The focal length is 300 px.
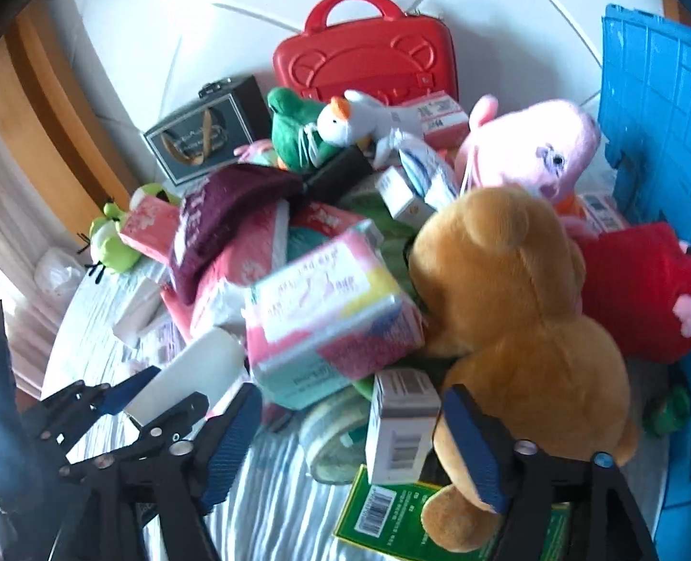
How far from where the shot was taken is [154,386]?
120 millimetres

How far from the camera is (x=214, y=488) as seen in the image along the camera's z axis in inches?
2.27

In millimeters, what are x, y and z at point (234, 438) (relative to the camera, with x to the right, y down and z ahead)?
(-36, 49, 79)

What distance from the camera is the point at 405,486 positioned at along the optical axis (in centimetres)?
13.0

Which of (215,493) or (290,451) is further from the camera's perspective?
(290,451)

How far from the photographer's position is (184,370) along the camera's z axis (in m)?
0.131

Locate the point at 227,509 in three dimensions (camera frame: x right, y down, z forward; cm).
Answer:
(-10.3, 18.9, 17.6)

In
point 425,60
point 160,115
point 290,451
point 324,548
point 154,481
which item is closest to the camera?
point 154,481

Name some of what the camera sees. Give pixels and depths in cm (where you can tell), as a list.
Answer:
- small white barcode box [400, 426]: 11.6 cm
- brown teddy bear [518, 316]
- green box [408, 513]: 11.9 cm

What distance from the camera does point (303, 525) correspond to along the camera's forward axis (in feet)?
0.522

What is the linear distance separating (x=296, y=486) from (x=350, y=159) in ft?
0.857

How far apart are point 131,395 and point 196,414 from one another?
0.143ft

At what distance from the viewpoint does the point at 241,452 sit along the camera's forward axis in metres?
0.082

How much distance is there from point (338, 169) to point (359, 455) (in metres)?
0.214

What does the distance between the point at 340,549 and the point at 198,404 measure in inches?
5.79

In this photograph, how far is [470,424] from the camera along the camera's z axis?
0.074 meters

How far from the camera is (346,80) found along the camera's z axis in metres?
0.378

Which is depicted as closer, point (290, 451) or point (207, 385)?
point (207, 385)
